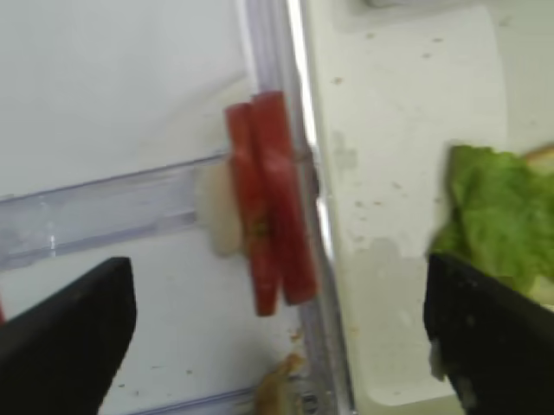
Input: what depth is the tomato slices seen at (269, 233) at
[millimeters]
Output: approx. 168 mm
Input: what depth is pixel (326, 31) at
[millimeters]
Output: approx. 205 mm
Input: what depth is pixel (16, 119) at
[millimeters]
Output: approx. 211 mm
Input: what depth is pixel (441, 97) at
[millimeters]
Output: approx. 213 mm
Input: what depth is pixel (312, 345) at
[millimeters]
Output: approx. 244 mm
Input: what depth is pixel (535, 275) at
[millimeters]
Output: approx. 214 mm
